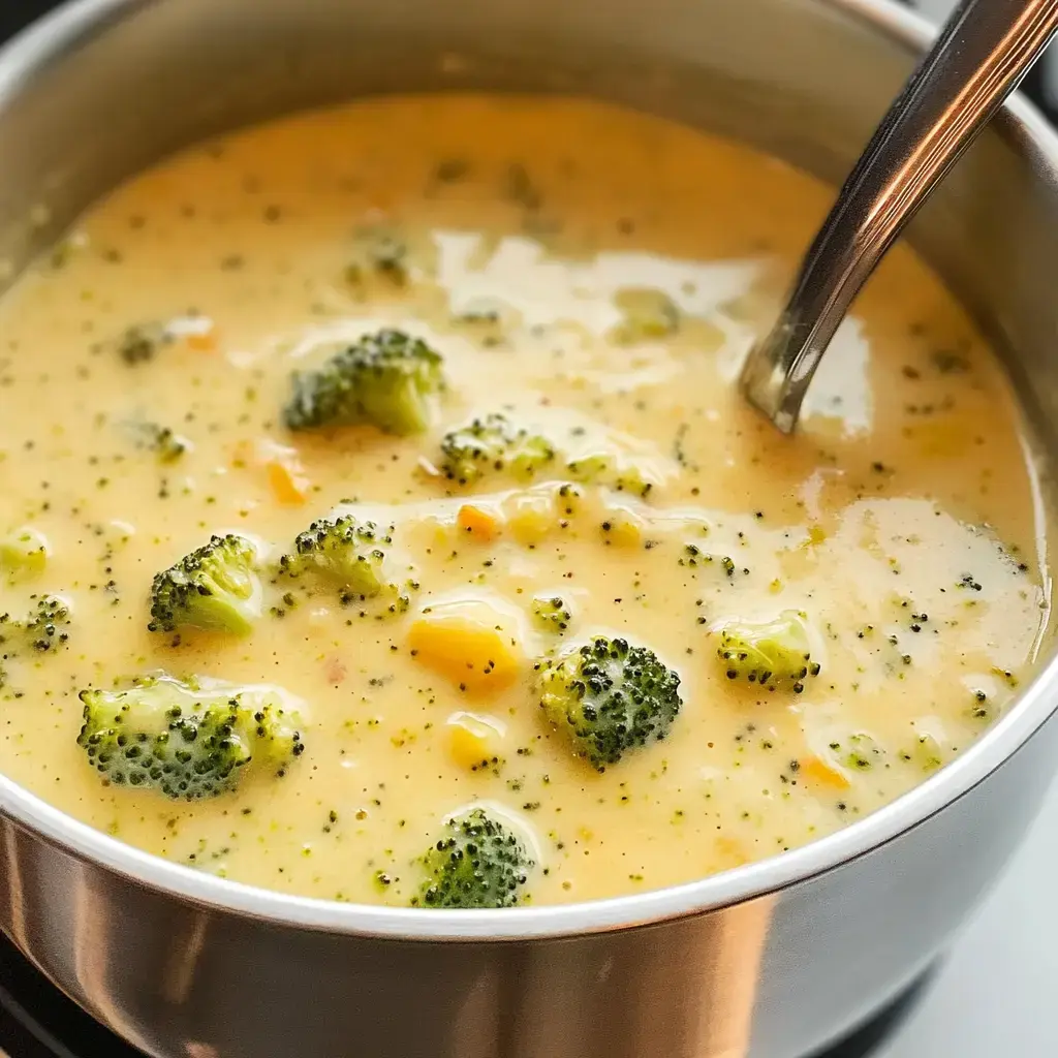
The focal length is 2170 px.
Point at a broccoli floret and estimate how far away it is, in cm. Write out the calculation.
Position in the image: (187, 736)
Edge pixels: (80, 736), (300, 736)
Apparent size = 300 - 80 = 220 px
Actual size: about 3.7 cm
Depth = focal length * actual size / apparent size = 2170 * 3.7 / 220 = 36.5 cm
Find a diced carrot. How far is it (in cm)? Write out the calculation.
Position in the image: (468, 646)
Edge pixels: (412, 621), (520, 670)
Apparent size = sqrt((520 - 412)^2 + (670 - 621)^2) = 119 px
Actual size: about 2.1 cm
Depth = focal length * actual size / apparent size = 2170 * 2.1 / 119 = 38.3 cm
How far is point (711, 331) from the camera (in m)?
0.448
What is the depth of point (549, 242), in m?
0.468
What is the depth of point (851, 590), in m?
0.397
